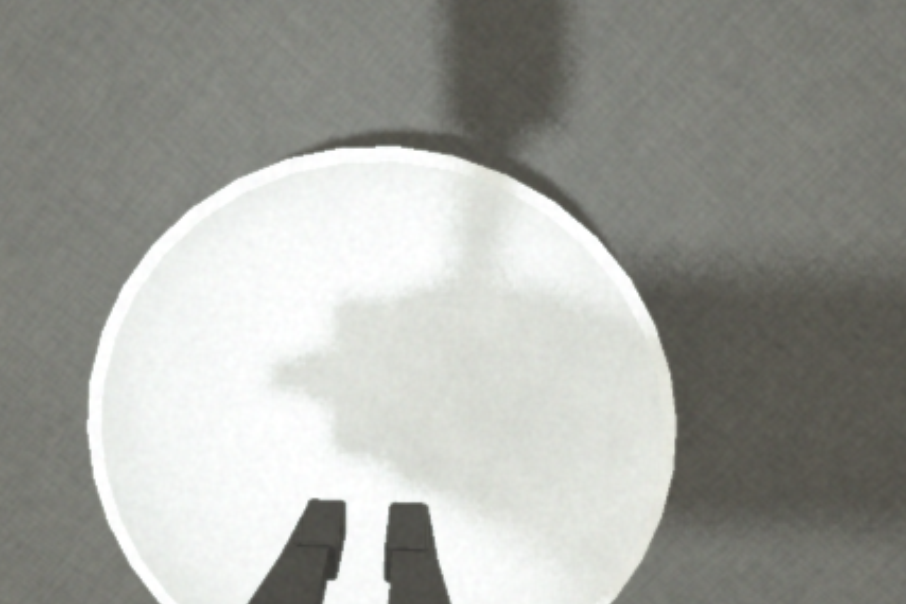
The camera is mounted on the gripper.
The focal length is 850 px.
### How far forward along the gripper's pointing direction does the bowl at pixel 385,395 sit relative to the gripper's fingertips?
[A] 0.150m
[B] 0.096m
B

